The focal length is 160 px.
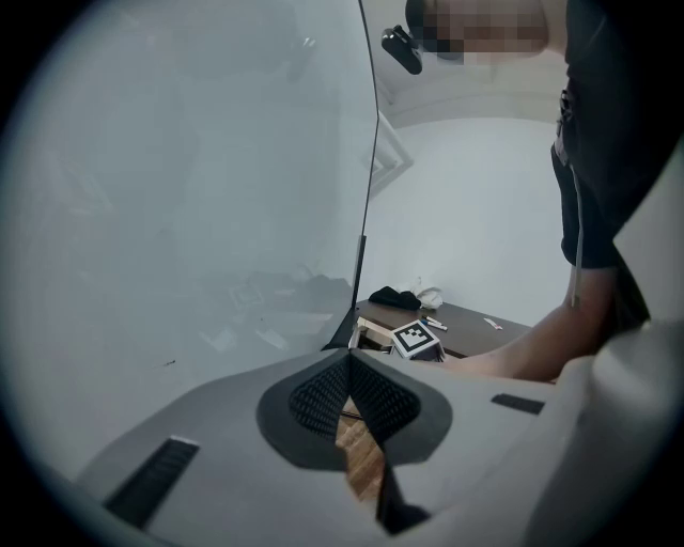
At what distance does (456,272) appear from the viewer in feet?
3.841

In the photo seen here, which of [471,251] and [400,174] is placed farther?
[400,174]

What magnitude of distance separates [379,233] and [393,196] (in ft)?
1.345

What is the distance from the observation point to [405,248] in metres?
1.452

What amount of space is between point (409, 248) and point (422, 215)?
327 millimetres

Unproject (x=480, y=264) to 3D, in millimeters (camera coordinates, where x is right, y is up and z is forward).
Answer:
(1073, 54, 1048)

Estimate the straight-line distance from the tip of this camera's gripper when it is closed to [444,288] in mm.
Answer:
1412

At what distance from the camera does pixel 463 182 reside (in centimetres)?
108.6

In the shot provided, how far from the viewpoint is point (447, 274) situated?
4.010ft

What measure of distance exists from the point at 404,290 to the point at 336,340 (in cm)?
86.0

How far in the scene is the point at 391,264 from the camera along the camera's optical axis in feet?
5.043

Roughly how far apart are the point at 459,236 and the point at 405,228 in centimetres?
48.5

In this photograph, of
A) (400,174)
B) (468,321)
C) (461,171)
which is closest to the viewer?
(468,321)

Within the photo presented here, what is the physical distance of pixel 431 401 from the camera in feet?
0.148

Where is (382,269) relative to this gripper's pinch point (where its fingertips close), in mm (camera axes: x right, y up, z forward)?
(375, 69, 1490)

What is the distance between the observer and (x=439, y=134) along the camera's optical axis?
1.152 metres

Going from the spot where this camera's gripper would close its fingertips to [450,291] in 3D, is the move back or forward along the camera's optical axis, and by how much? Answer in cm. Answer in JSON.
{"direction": "forward", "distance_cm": 109.5}

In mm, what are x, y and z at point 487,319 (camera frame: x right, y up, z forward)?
(1013, -345, 889)

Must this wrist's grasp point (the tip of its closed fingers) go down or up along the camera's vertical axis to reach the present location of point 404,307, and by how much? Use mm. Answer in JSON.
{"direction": "down", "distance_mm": 181}

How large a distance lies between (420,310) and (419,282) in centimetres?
22.0

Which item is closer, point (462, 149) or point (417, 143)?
point (462, 149)

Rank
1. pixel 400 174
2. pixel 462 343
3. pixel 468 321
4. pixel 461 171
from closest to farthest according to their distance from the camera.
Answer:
pixel 462 343
pixel 468 321
pixel 461 171
pixel 400 174

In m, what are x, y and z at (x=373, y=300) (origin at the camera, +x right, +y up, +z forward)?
(0.200, -0.202, 1.077)

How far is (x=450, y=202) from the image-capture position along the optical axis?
1175mm

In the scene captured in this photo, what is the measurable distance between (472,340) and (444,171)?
1384 mm

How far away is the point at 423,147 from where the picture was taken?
1.273 m
